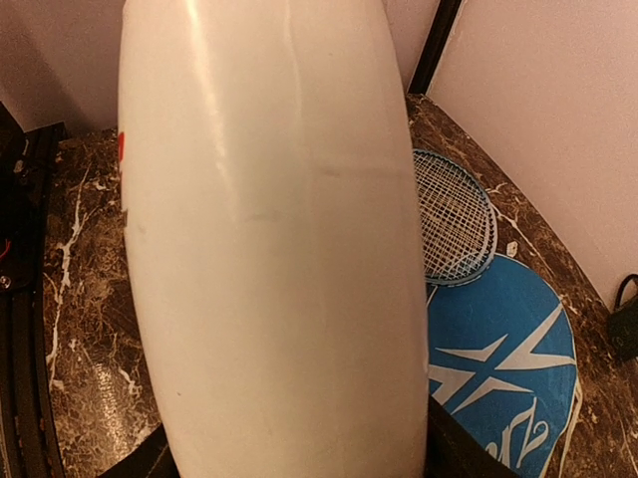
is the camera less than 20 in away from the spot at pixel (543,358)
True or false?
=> true
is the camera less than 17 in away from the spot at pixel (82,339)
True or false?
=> true
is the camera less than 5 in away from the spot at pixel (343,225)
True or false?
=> true
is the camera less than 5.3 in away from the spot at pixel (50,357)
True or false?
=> false
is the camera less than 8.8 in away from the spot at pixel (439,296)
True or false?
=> false
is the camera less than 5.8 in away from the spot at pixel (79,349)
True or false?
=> false
